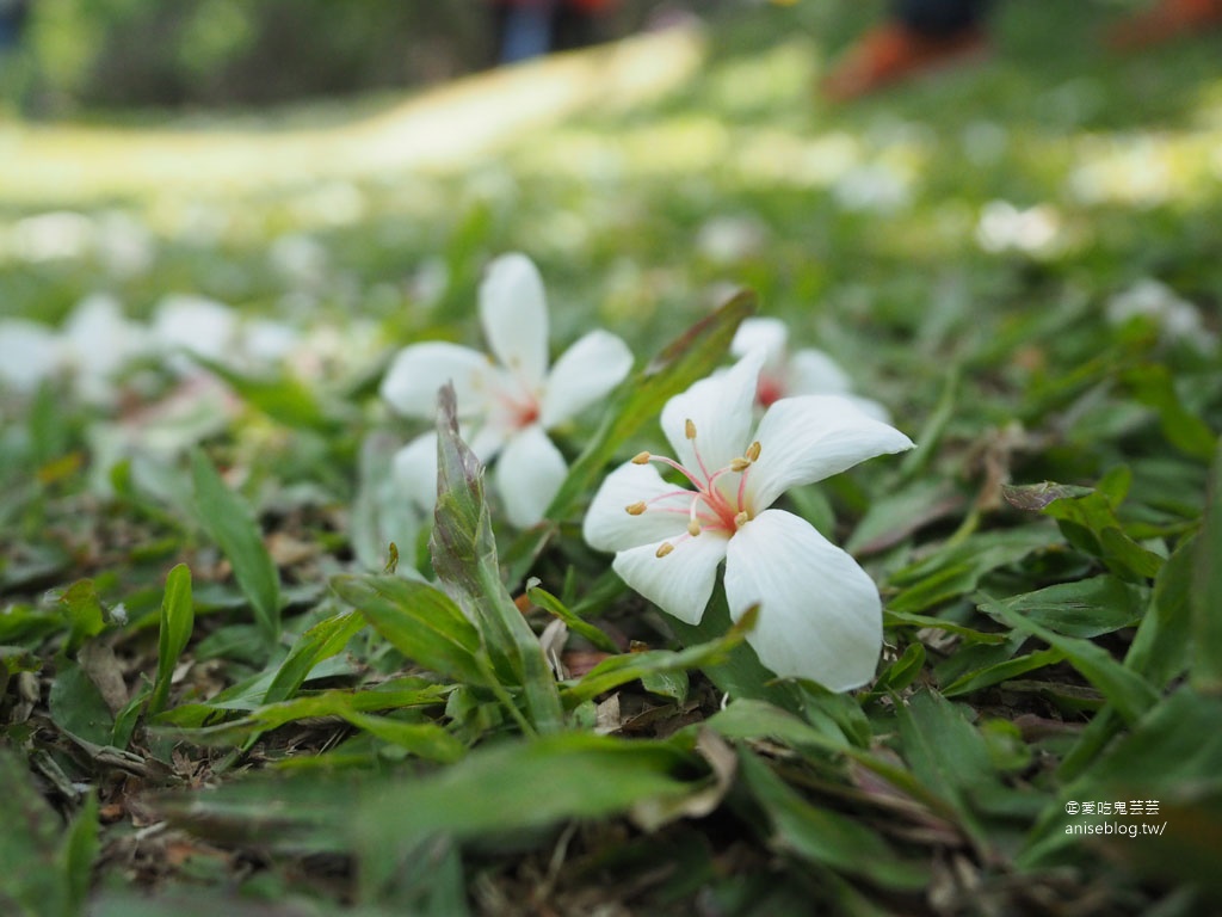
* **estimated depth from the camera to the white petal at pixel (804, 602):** 0.15 m.
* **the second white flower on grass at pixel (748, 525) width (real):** 0.04 m.
